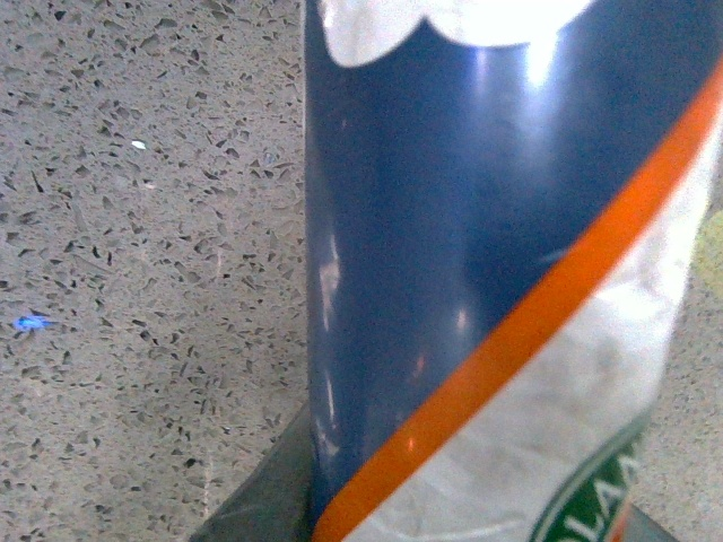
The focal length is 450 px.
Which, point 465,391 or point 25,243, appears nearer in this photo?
point 465,391

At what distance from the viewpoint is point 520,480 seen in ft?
0.215

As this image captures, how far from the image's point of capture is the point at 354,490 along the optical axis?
0.067 meters

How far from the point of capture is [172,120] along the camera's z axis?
0.104 meters

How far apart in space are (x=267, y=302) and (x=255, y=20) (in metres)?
0.070

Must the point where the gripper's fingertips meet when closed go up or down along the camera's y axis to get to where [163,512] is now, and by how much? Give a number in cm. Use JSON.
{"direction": "down", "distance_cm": 3.7}

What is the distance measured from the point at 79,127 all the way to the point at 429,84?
7.8cm

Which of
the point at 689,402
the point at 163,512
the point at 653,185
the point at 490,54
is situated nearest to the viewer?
the point at 490,54

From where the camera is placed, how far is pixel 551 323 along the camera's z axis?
2.78 inches

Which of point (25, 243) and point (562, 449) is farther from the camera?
point (25, 243)

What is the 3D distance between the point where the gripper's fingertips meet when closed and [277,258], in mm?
44

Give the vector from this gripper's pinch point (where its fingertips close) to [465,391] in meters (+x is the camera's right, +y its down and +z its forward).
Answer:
(0.008, -0.006, -0.034)

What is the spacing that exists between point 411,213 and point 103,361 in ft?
0.272

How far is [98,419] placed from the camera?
105 mm

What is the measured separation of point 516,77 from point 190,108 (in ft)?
0.249

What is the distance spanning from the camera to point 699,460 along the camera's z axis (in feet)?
0.664

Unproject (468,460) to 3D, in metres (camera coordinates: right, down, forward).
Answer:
(0.015, 0.026, 0.065)

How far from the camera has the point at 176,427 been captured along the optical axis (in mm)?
112

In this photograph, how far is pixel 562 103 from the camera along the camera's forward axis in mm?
67

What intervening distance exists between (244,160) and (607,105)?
0.262ft

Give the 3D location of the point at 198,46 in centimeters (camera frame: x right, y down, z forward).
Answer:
(-3.9, -5.4, 10.5)

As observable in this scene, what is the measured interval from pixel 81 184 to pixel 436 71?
0.266 ft

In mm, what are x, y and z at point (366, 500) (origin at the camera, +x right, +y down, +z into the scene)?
(1, 33, 66)

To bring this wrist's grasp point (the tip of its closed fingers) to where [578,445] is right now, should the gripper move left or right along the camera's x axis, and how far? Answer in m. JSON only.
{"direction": "right", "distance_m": 0.025}

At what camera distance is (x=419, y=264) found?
67mm

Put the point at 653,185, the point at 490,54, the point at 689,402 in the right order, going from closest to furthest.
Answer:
the point at 490,54 → the point at 653,185 → the point at 689,402

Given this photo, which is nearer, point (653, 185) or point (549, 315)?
point (549, 315)
